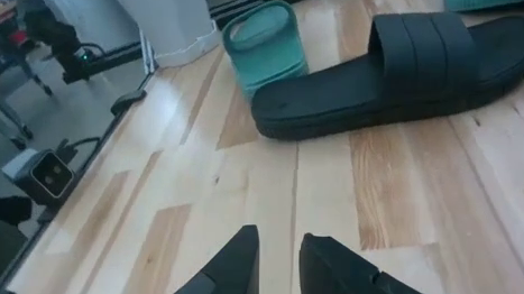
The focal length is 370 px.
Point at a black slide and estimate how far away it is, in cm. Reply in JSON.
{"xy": [438, 67], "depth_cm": 27.0}
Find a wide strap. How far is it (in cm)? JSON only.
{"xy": [423, 48], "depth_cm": 27.3}
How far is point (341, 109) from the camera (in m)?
0.309
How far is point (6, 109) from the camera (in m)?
3.042
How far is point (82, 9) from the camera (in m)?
3.463
